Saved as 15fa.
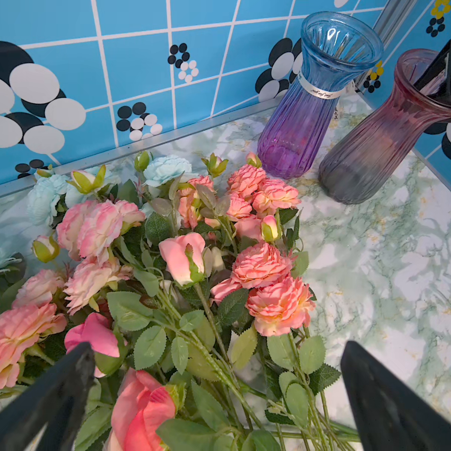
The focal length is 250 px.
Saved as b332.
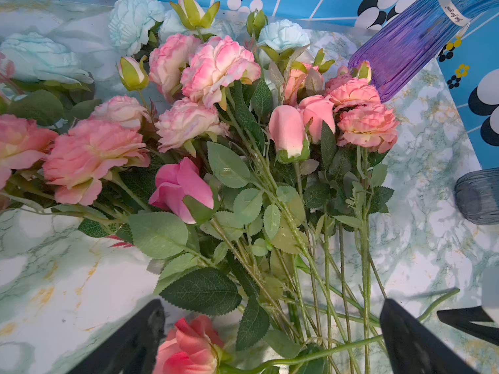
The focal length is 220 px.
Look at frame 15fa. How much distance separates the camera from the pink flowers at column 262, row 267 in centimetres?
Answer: about 29.9 centimetres
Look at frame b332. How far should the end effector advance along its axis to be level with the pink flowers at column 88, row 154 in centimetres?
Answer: about 9.8 centimetres
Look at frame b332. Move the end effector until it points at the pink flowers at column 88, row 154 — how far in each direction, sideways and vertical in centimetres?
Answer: left 13.7 centimetres, then up 3.2 centimetres
